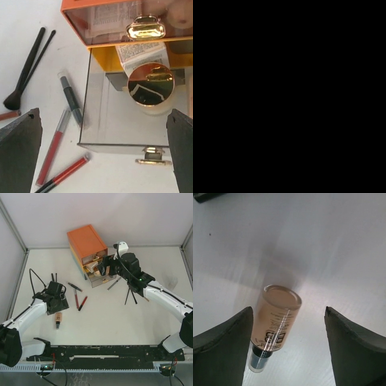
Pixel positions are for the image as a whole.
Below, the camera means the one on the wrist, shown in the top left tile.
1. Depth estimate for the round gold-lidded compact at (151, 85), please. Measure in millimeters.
It's 299 mm away.
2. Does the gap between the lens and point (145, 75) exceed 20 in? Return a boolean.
false
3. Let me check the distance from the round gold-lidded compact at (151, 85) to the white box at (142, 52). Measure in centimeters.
The distance is about 4.1 cm.
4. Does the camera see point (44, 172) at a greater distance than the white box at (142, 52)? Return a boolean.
true
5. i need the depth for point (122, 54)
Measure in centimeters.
The depth is 30.6 cm.
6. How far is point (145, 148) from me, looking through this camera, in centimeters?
About 26.3 cm from the camera.
